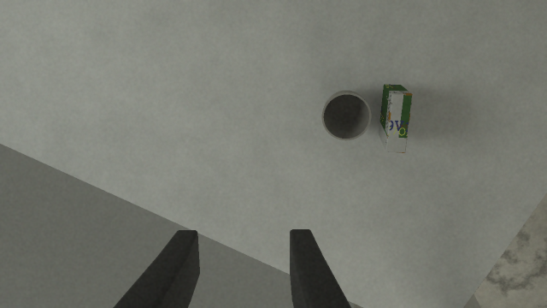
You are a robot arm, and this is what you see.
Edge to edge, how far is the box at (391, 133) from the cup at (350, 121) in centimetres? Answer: Approx. 1.6 cm.
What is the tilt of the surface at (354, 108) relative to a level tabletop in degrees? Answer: Approx. 0 degrees.
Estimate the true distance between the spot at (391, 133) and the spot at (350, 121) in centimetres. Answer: Approx. 7.9 cm.
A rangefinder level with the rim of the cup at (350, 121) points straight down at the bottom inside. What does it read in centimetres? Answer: Approx. 5.3 cm.
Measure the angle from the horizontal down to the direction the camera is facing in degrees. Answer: Approx. 71 degrees.
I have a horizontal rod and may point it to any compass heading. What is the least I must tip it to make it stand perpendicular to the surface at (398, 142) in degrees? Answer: Approx. 90 degrees.
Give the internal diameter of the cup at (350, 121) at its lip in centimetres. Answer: Approx. 4.7 cm.
